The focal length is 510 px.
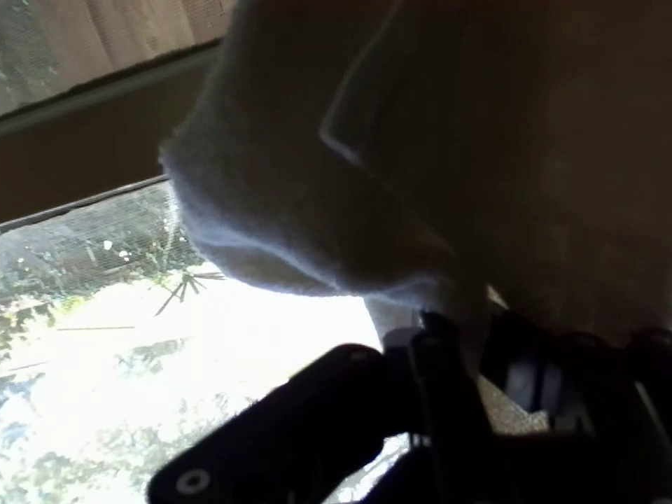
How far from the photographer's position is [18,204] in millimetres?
197

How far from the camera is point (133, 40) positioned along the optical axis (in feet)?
5.36

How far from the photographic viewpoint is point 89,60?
5.479ft

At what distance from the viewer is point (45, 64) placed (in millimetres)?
1695
